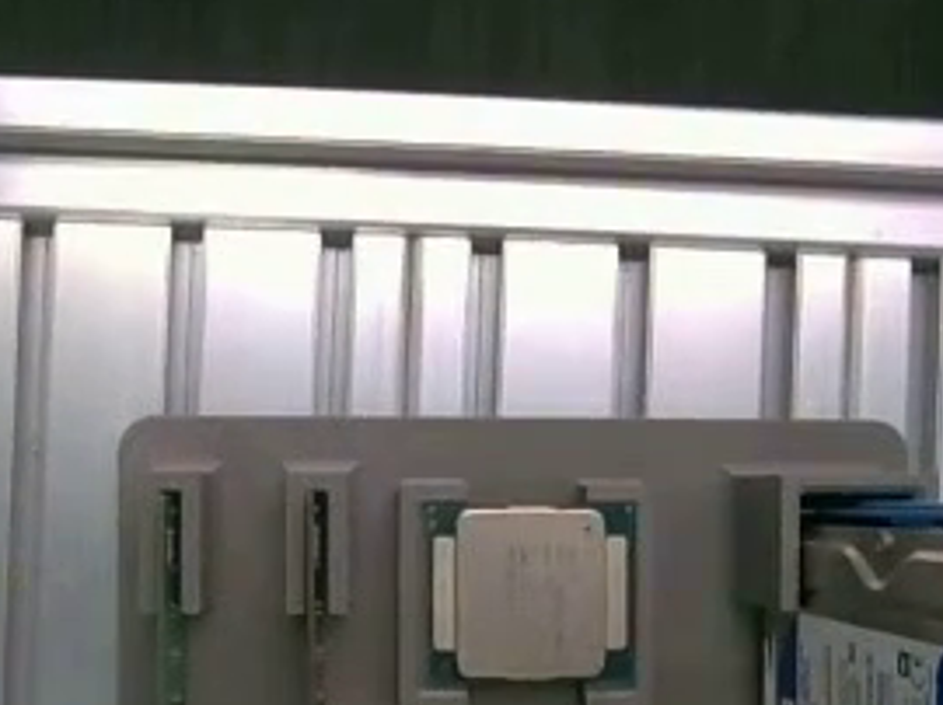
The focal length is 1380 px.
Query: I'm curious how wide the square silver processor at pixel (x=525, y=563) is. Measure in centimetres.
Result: 4.0 cm, roughly.
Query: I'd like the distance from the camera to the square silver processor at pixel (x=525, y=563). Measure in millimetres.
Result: Its depth is about 347 mm.
